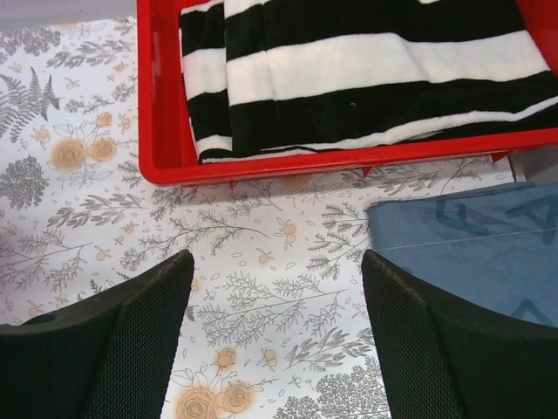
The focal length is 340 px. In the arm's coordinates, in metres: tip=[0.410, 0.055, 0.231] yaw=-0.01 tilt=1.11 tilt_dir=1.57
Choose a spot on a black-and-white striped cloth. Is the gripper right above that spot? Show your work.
Black-and-white striped cloth: at (288, 78)
Spot straight below the gripper: (284, 280)
Gap right in the picture ≈ 0.006 m
Gap up in the picture ≈ 0.206 m
Picture right, in the arm's axes = (cos(yaw), sin(yaw)) = (cos(-0.01), sin(-0.01)) = (1.000, -0.010)
Picture up, in the arm's axes = (-sin(yaw), cos(yaw)) = (0.010, 1.000)
Move = gap right × picture right + gap up × picture up = 0.006 × (1.000, -0.010) + 0.206 × (0.010, 1.000) = (0.008, 0.206) m
New position = tip + move = (0.410, 0.055) + (0.008, 0.206) = (0.418, 0.261) m
Distance to move = √(0.008² + 0.206²) = 0.206 m
Lined up (within 0.02 m)? 0.206 ≥ 0.02, so no
